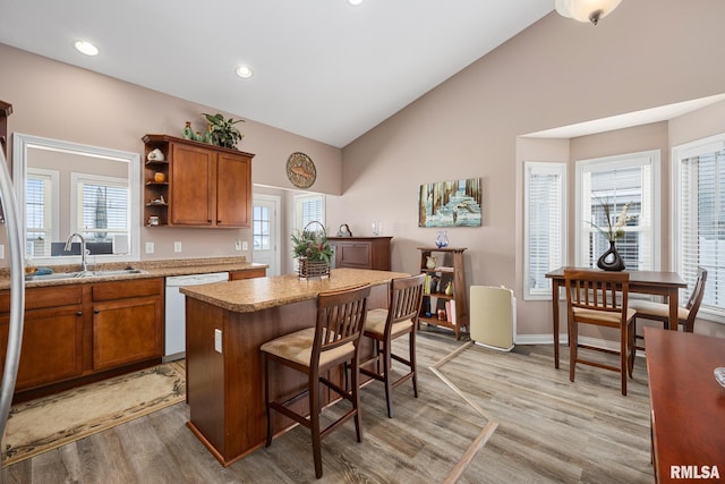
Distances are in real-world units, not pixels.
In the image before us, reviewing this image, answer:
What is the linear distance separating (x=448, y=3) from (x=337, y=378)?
11.7 feet

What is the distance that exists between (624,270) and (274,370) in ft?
12.2

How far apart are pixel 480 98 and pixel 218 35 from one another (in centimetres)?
305

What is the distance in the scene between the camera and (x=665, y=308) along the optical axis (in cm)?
297

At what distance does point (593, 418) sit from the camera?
7.53 ft

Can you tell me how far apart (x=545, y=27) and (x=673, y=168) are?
2007 millimetres

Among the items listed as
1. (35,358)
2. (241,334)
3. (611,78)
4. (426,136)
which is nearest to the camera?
(241,334)

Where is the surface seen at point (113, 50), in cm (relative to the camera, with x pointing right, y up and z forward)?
(-230, 177, 298)

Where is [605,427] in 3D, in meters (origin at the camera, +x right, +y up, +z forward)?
(1.65, -1.26, 2.19)

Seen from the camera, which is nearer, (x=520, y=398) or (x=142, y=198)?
(x=520, y=398)

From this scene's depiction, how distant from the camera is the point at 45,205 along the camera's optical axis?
125 inches

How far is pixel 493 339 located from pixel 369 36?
3545mm

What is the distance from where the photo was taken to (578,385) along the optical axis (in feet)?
9.16

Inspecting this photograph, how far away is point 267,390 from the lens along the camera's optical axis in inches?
77.7

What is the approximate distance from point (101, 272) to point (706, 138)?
594 cm

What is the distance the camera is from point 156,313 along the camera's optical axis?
3123mm

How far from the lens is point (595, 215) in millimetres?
3787

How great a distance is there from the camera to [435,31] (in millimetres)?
3438

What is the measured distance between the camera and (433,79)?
431 cm

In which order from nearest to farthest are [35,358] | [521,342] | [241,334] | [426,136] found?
[241,334] < [35,358] < [521,342] < [426,136]

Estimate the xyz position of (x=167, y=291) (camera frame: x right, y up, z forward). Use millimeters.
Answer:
(-1935, -494, 3186)

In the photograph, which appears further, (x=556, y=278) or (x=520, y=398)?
(x=556, y=278)
